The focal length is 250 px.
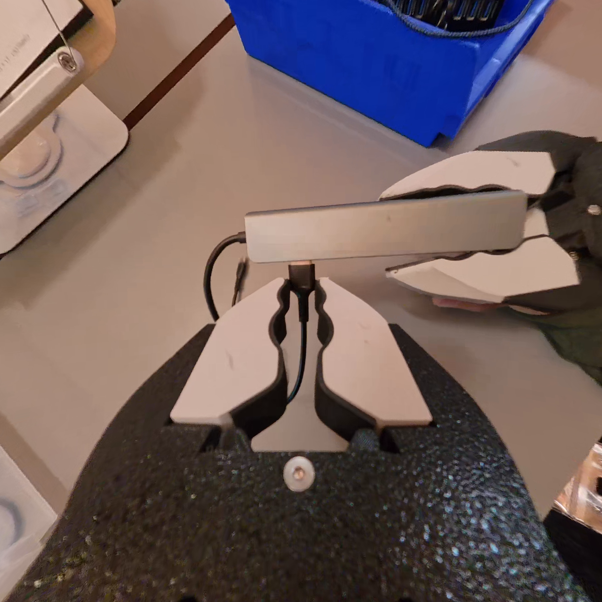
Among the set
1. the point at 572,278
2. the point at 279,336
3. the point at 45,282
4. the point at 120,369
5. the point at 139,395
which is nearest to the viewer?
the point at 139,395

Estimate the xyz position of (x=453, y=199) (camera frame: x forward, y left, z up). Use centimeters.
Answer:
(12.3, -7.4, 4.9)

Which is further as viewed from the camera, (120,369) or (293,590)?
(120,369)

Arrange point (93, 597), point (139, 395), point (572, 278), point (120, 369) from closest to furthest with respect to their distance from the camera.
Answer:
point (93, 597)
point (139, 395)
point (572, 278)
point (120, 369)

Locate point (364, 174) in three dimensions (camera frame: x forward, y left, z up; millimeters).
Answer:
(278, -70, 139)

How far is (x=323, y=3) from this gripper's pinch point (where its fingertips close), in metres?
0.248

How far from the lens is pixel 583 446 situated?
0.689 feet

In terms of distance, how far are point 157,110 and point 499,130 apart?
40.4cm

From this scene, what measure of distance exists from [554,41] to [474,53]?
0.748 feet

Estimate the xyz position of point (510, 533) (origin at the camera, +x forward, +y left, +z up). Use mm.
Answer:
(44, -36, -40)

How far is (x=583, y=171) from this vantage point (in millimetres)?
131

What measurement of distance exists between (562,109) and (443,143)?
0.412ft

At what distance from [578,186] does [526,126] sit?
210 millimetres

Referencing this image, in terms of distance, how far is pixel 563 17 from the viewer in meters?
0.288

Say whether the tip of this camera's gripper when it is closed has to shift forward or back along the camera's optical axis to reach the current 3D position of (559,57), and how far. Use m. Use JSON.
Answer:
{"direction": "forward", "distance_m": 0.136}

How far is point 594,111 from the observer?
0.264 metres

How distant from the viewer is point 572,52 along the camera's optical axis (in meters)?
0.279

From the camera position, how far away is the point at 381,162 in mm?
278

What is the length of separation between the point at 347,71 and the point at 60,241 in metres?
0.371

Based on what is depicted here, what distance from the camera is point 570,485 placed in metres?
0.235

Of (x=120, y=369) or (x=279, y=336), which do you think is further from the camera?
(x=120, y=369)

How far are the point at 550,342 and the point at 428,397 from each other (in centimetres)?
24.7

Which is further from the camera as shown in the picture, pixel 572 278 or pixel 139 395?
pixel 572 278

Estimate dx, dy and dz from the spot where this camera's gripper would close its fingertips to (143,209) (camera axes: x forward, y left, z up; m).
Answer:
(0.154, 0.185, 0.097)

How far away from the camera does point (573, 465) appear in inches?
8.20

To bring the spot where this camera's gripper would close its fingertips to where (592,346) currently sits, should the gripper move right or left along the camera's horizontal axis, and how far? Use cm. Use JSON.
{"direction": "right", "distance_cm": 21.9}

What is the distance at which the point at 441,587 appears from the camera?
37mm
